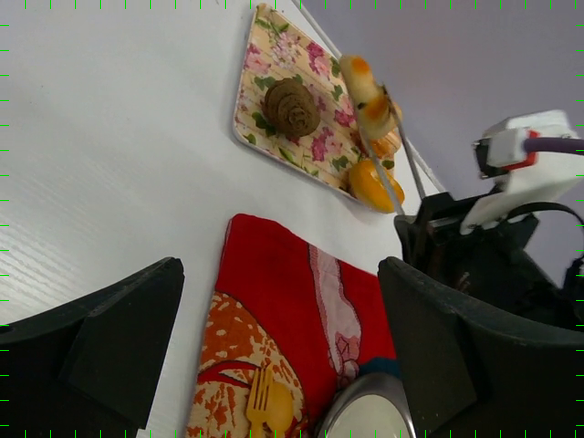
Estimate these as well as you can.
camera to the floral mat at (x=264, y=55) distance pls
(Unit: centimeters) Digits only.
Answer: 45.8
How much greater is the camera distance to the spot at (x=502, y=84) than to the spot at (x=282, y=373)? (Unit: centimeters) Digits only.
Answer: 17.3
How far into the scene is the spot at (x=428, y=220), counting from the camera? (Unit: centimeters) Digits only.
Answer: 25.2
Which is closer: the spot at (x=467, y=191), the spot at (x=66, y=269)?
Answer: spot at (x=66, y=269)
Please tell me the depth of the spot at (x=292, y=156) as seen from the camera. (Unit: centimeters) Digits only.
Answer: 45.3
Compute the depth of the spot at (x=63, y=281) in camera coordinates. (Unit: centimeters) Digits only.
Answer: 26.5
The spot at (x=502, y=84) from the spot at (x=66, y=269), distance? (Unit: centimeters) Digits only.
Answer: 61.4
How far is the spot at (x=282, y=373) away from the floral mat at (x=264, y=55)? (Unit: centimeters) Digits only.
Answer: 38.3
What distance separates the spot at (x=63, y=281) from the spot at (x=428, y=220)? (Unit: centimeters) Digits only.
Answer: 27.2
